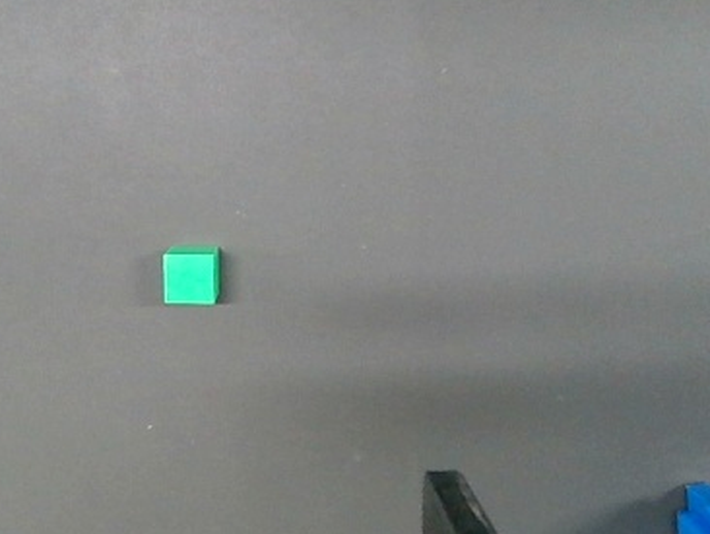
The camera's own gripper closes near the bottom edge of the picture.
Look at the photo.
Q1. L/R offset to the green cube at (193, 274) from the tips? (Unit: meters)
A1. With respect to the gripper tips, the lateral displacement of the green cube at (193, 274) is 0.03 m to the left.

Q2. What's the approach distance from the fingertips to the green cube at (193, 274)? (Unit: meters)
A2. The approach-axis offset between the TCP and the green cube at (193, 274) is 0.37 m.

